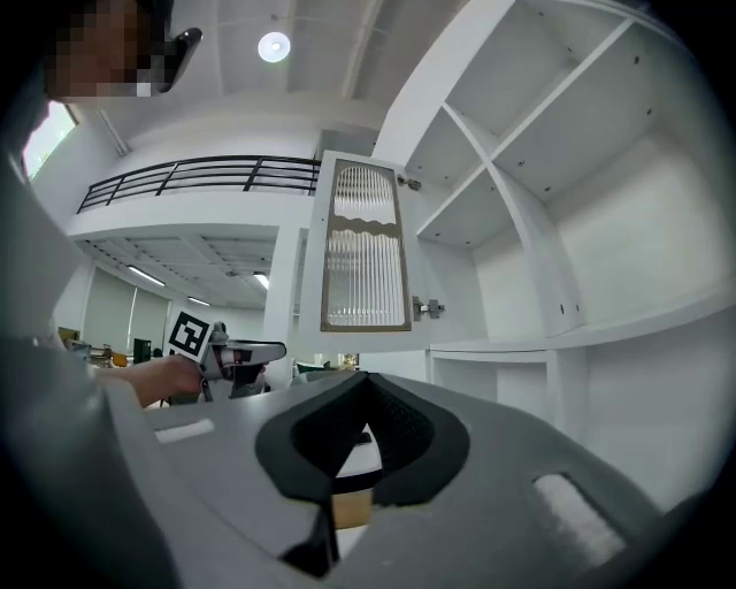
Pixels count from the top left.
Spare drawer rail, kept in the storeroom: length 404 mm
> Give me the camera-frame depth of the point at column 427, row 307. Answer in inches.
Around 16.7 inches
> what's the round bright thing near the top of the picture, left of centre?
It's a ceiling light that's switched on.
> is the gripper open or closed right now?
The dark fingers look closed together at their tips, with a gap between them nearer the base.
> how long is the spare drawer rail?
404 mm
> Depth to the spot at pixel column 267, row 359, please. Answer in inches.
Around 10.2 inches
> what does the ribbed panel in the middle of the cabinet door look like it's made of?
Fluted glass or clear plastic
